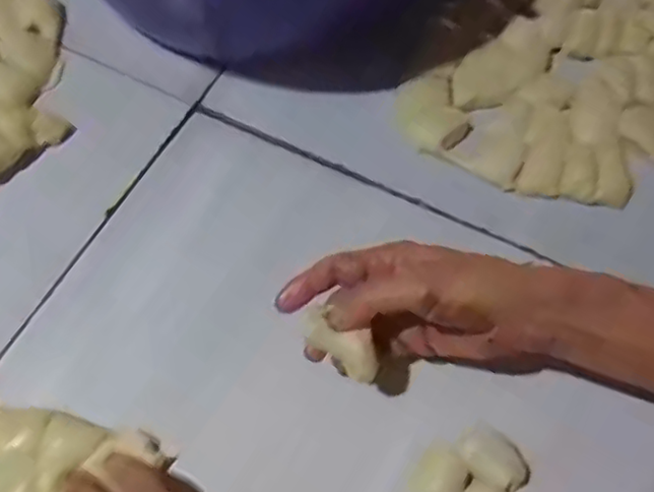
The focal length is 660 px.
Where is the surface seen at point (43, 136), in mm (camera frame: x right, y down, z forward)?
(-224, -86, 522)

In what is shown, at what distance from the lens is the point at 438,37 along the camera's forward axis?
580 mm

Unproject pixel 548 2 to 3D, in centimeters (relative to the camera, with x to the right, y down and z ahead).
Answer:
(20.4, -22.4, 60.9)

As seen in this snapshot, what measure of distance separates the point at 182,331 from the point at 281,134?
0.623 ft

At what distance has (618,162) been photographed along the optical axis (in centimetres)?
54.1

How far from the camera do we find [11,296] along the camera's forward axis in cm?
48.5

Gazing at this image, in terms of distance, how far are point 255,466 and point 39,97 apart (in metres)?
0.355

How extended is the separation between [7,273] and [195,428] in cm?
19.5

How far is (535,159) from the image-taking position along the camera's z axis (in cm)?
54.8

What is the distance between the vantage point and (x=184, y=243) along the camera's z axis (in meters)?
0.571

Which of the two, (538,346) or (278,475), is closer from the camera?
(538,346)

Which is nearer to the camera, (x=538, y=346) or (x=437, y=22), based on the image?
(x=538, y=346)

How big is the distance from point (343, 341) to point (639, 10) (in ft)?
1.470

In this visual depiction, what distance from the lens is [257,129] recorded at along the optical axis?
54.4cm

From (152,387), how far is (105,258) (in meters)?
0.117

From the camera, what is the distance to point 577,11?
607 millimetres

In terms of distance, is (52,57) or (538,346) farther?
(52,57)

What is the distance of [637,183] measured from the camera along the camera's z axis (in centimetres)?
55.7

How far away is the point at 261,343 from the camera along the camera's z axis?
575 mm

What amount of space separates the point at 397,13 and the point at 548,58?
0.463 ft

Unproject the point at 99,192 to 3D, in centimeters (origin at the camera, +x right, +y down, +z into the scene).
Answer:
(-18.6, -4.3, 53.9)
